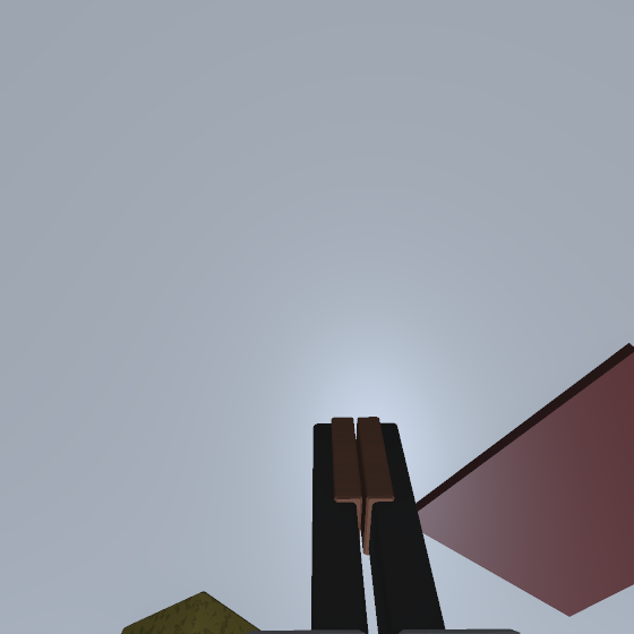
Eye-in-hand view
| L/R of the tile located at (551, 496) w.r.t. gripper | right |
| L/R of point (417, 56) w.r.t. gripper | right |
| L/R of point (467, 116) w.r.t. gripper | right |
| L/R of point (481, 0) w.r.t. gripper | right |
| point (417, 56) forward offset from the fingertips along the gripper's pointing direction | 2.1 centimetres |
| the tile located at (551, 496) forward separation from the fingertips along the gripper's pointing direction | 1.3 centimetres |
